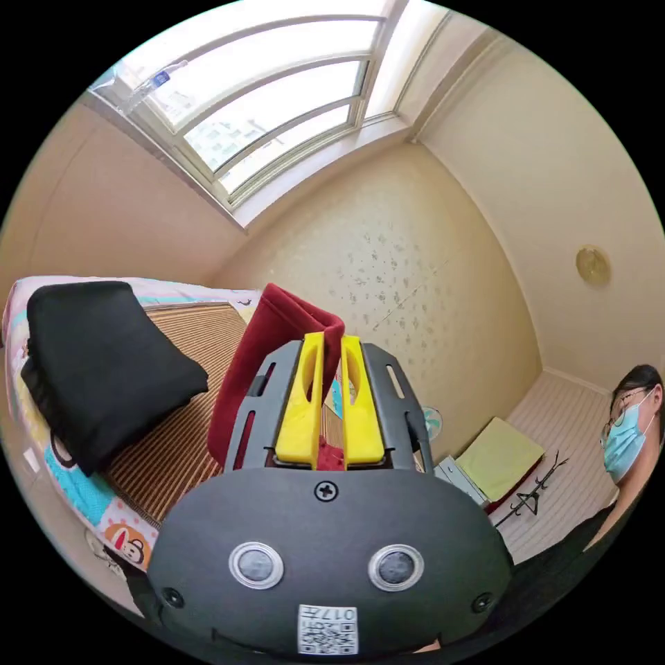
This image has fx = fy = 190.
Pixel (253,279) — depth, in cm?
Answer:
~177.8 cm.
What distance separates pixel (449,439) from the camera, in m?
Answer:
~2.303 m.
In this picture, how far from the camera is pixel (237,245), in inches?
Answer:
~62.4 in.
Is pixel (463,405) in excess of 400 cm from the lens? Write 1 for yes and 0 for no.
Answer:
0
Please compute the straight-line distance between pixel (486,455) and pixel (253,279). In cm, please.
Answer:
~368.7 cm.
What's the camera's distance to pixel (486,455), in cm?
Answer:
~198.0 cm.
